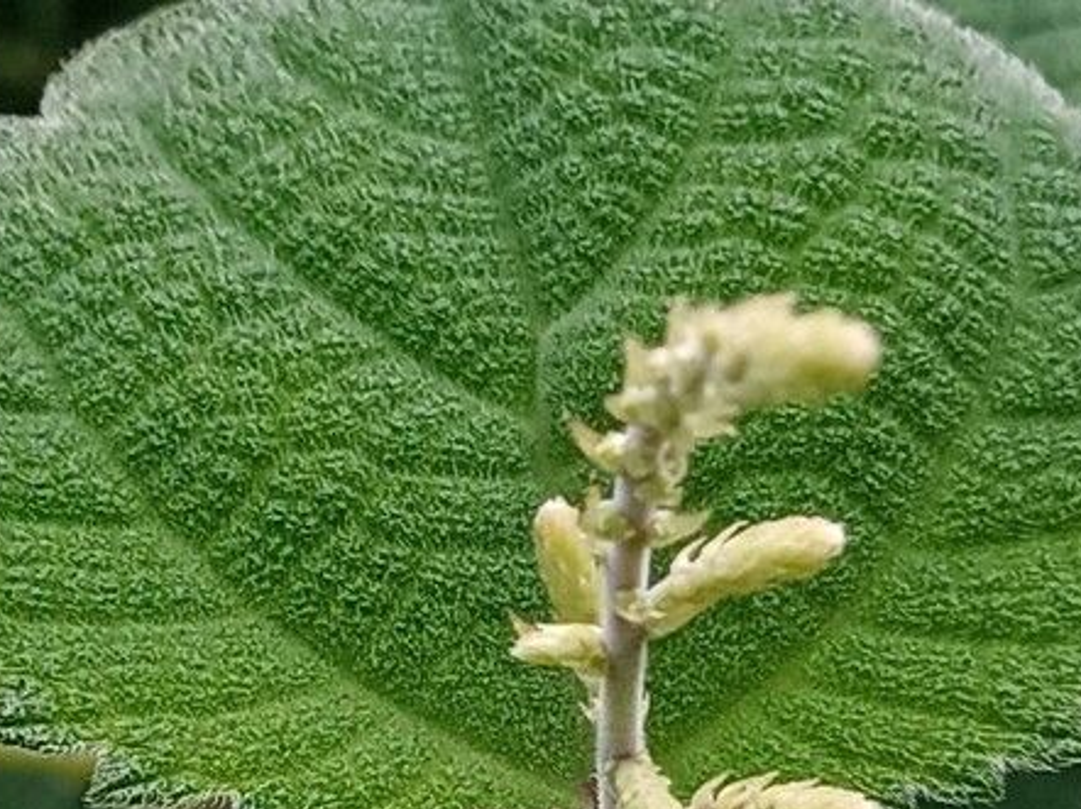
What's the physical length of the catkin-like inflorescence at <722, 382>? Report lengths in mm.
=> roughly 19 millimeters
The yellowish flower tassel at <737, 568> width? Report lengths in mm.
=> roughly 5 millimeters
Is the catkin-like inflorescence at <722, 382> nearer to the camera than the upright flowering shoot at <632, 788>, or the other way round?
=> the catkin-like inflorescence
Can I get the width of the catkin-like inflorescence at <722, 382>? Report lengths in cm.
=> roughly 0.8 centimeters
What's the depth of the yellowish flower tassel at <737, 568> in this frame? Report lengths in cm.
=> roughly 25.8 centimeters
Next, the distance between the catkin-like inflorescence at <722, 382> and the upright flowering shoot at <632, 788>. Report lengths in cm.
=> roughly 4.4 centimeters
